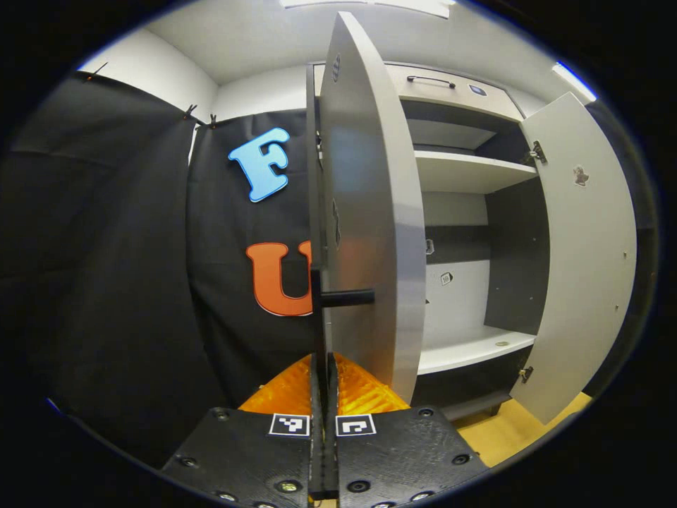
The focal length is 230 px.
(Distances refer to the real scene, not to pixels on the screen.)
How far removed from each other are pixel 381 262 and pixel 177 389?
878 mm

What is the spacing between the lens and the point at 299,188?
74.8 centimetres

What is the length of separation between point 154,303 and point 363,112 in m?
0.775

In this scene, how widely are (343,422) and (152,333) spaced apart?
0.760 m

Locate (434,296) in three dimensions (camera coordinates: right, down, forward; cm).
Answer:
(26.6, 13.3, 57.7)

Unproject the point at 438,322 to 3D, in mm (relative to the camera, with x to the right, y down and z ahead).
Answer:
(291, 219, 577)

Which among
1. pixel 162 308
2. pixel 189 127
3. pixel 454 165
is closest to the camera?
pixel 454 165

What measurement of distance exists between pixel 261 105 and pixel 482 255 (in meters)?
1.202

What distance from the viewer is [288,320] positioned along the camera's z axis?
732 mm

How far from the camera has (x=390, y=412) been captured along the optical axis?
0.213ft

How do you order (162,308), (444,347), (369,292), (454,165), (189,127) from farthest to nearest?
(189,127) > (162,308) > (444,347) > (454,165) > (369,292)

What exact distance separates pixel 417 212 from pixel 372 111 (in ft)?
0.272

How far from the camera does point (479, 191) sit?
528 mm

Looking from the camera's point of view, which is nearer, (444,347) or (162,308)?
(444,347)

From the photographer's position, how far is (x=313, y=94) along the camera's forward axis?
30.6 cm

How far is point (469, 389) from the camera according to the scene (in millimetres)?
472

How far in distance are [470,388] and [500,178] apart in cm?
65.0

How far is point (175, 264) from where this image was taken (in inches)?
24.58

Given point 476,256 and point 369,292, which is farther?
point 476,256

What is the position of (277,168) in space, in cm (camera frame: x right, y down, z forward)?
(-21.9, -35.6, 74.8)

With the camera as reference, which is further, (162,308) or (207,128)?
(207,128)

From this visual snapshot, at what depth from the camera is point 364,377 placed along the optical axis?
0.346ft

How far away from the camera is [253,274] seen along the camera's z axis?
72.8 cm
